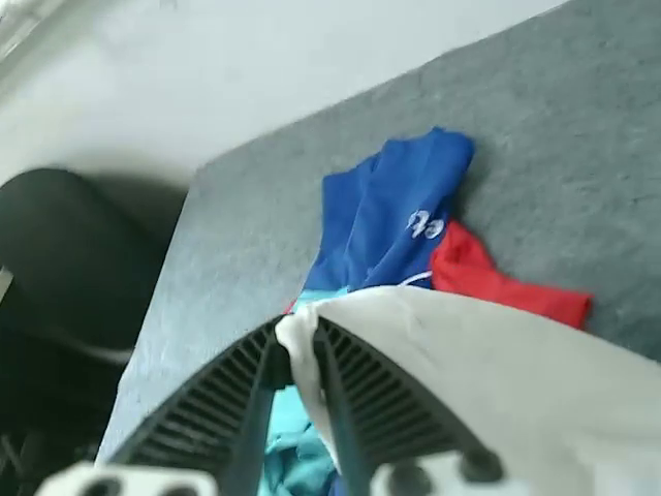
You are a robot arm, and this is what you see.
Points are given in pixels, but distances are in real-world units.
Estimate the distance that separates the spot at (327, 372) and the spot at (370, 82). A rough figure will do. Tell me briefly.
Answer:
Just about 46 cm.
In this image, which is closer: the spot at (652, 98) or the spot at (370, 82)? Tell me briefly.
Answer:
Looks like the spot at (652, 98).
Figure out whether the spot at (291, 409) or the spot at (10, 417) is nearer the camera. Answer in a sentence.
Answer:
The spot at (291, 409) sits closer.
